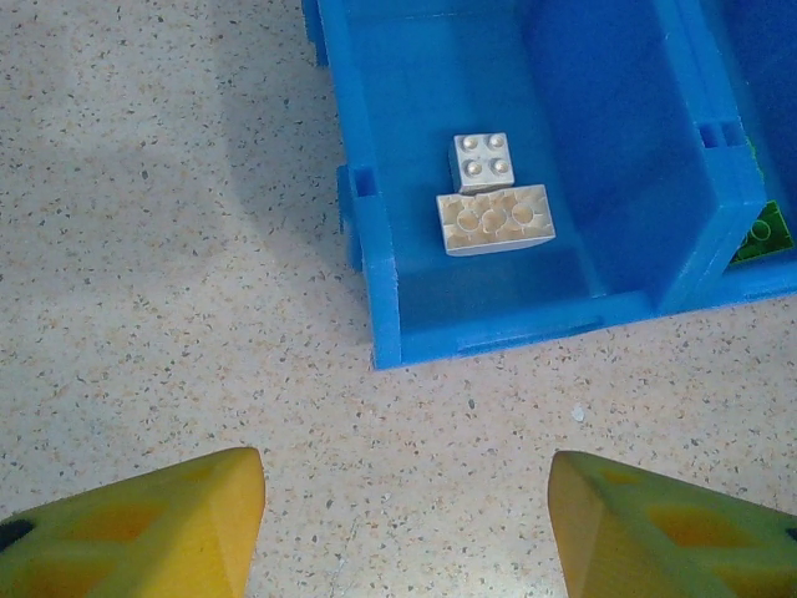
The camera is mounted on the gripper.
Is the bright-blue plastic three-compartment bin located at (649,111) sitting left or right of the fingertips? right
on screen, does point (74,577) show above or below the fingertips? below
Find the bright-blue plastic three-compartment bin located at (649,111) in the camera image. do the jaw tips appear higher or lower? lower
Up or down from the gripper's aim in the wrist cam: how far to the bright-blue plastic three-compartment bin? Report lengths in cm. up 4.9
